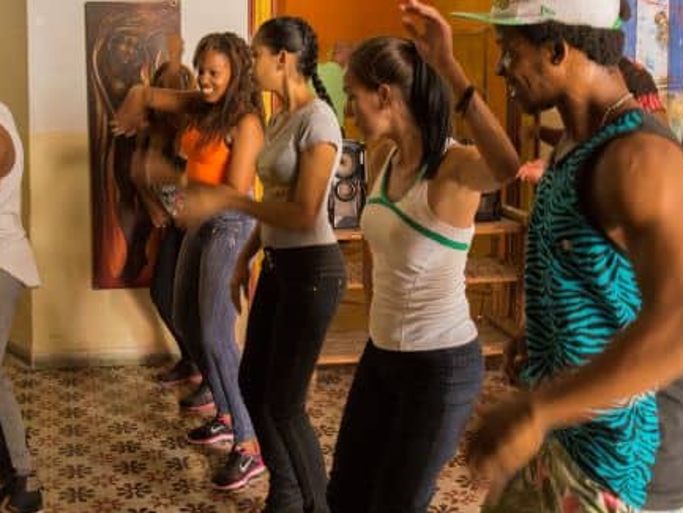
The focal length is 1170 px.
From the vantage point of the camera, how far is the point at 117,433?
4924mm

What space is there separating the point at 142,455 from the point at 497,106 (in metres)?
3.33

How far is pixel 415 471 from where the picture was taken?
2592mm

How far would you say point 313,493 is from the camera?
3.50m

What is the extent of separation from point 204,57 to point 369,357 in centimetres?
190

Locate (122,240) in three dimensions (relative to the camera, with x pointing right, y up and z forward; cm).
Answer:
(-110, 8, 589)

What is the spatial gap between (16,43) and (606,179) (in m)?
4.63

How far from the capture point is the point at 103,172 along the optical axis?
19.1 ft

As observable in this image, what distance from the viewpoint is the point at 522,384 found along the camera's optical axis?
2.08 meters

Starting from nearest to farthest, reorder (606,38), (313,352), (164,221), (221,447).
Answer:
(606,38), (313,352), (221,447), (164,221)

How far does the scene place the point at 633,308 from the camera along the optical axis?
6.03 ft

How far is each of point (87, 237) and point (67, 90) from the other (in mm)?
741

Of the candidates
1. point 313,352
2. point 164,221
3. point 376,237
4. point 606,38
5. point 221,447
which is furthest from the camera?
point 164,221

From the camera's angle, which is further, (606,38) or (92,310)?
(92,310)

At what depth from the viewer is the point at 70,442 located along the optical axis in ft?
15.8

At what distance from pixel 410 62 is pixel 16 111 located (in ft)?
11.7

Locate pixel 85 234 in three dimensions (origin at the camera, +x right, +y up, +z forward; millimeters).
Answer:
(-1289, 112, 5900)

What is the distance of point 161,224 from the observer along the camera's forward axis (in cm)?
566

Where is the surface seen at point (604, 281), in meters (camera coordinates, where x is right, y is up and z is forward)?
(0.41, -0.04, 1.81)

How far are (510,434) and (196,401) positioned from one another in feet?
12.3

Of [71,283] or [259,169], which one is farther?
[71,283]

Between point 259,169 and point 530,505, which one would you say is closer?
point 530,505

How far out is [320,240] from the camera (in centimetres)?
341
